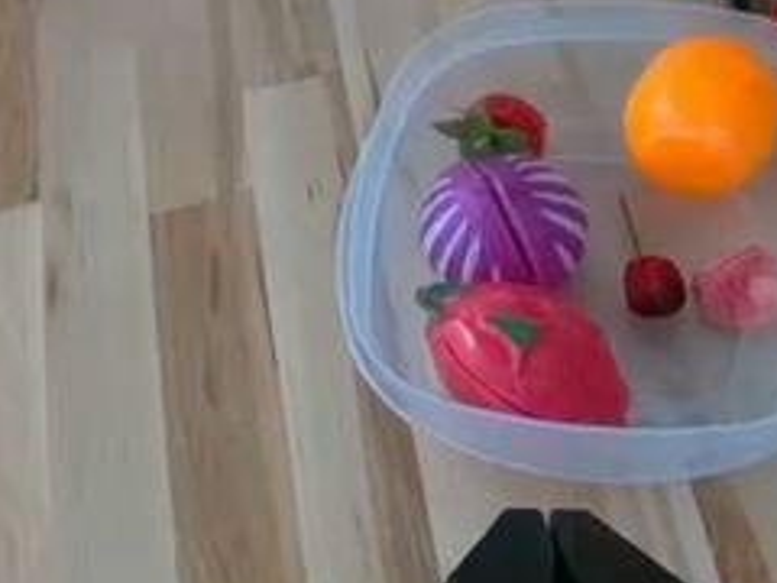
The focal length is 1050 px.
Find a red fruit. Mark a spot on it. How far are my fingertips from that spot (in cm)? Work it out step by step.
Where the fingertips would meet: at (565, 564), depth ≈ 11.0 cm
Red fruit: at (519, 354), depth ≈ 33.2 cm
Ahead = object depth − fingertip depth = 33.2 − 11.0 = 22.2 cm
Right of the fingertips ≈ 0.6 cm
Down from the fingertips ≈ -2.7 cm
Distance = √(ahead² + right² + down²) = √(22.2² + 0.6² + (-2.7)²) = 22.4 cm
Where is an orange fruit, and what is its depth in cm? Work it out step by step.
Location: (707, 92)
Opposite edges: (704, 37), (704, 195)
Size in the image = 195 − 37 = 158 px
Real size ≈ 5.6 cm
Depth = focal length × real size ÷ size in the image = 1050 × 5.6 ÷ 158 = 37.2 cm
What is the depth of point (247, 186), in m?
0.416
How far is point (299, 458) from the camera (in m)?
0.367
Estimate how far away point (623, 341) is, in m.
0.371
